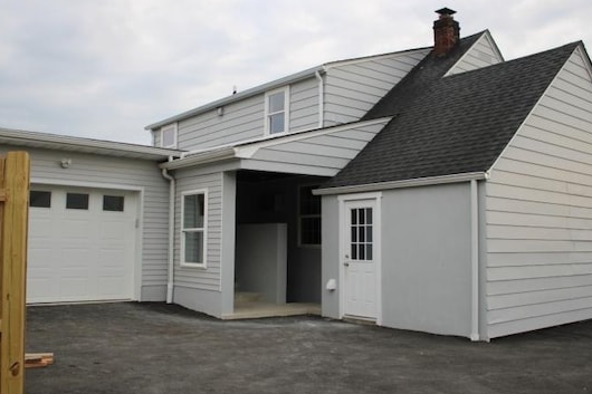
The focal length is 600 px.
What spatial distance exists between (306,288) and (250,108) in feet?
16.8

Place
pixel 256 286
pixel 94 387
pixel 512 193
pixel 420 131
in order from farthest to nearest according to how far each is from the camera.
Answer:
pixel 256 286
pixel 420 131
pixel 512 193
pixel 94 387

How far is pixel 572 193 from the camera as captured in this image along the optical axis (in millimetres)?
10963

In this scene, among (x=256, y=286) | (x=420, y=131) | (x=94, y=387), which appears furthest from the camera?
(x=256, y=286)

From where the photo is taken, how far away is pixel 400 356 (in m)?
7.74

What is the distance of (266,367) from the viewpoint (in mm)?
7003

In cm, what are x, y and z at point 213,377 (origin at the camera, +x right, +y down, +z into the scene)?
(-88, 195, 644)

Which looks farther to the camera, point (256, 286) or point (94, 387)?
point (256, 286)

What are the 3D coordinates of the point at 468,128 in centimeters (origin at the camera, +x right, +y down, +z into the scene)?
(301, -119, 1035)

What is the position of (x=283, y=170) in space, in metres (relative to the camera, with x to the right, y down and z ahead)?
(-0.23, -0.49, 11.01)

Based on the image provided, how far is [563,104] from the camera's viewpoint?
10.8 metres

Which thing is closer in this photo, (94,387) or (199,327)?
(94,387)

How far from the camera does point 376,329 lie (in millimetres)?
10031

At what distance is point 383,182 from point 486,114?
2.20 meters

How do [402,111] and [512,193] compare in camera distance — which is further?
[402,111]

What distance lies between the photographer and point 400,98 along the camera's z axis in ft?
46.5

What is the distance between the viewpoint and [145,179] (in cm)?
1303

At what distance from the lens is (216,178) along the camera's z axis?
1160 centimetres

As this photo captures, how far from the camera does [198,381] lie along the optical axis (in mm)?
6282

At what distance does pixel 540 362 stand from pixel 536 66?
6172 mm

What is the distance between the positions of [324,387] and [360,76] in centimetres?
991

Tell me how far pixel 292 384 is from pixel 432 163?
5093mm

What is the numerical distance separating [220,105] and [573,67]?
30.8 feet
